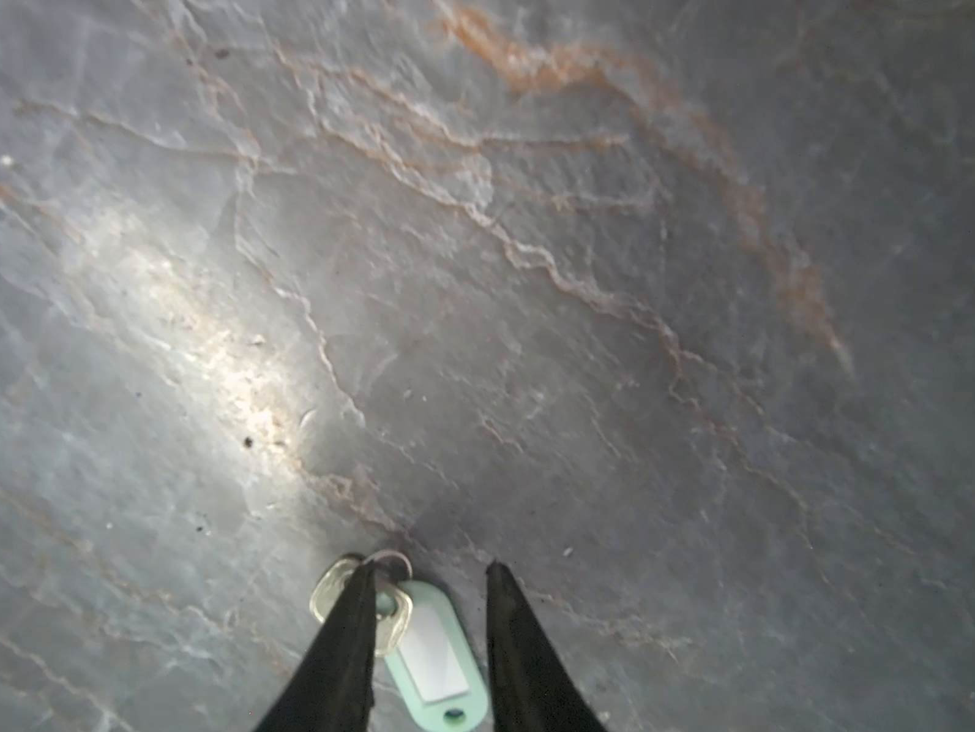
> how much distance between gripper fingers and the silver key at <393, 601>
Around 0.018m, I'd say.
> What's the gripper-frame vertical offset between the gripper's line and the pale white tag at <425, 649>?
Moving 0.030m down aligns it.
